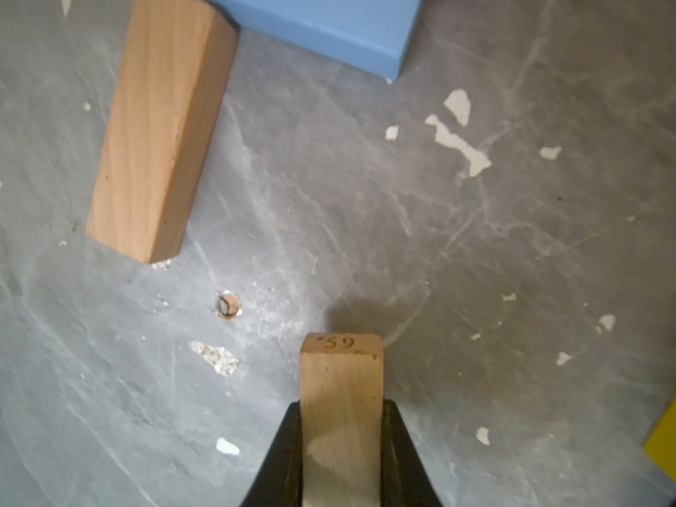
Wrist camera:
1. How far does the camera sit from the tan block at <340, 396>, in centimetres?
8.0
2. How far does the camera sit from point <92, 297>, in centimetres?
11.2
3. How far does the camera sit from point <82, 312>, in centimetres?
11.3
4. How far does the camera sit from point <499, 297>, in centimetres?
9.6
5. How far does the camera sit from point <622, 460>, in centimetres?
10.0
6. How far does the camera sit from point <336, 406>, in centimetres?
8.0
